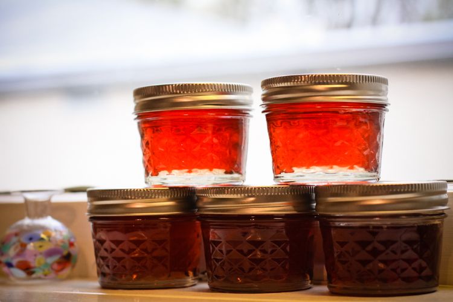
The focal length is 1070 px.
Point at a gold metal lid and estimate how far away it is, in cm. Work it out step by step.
Position in the image: (381, 198)
Endpoints: (316, 200), (446, 195)
Size in pixels = √((446 - 316)² + (200 - 195)²) = 130 px
Actual size ≈ 7.2 cm
Depth = focal length · actual size / size in pixels = 1070 · 7.2 / 130 = 59.3 cm
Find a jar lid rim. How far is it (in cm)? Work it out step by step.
Position in the image: (325, 89)
Endpoints: (262, 89), (386, 87)
Size in pixels = √((386 - 262)² + (89 - 87)²) = 124 px
Actual size ≈ 7.2 cm
Depth = focal length · actual size / size in pixels = 1070 · 7.2 / 124 = 62.1 cm
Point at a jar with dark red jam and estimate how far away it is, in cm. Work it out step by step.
Position in the image: (382, 237)
Endpoints: (324, 240), (441, 233)
Size in pixels = √((441 - 324)² + (240 - 233)²) = 117 px
Actual size ≈ 6.4 cm
Depth = focal length · actual size / size in pixels = 1070 · 6.4 / 117 = 58.5 cm
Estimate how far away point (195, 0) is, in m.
0.80
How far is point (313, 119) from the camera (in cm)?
61.4
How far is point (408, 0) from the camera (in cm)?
71.5
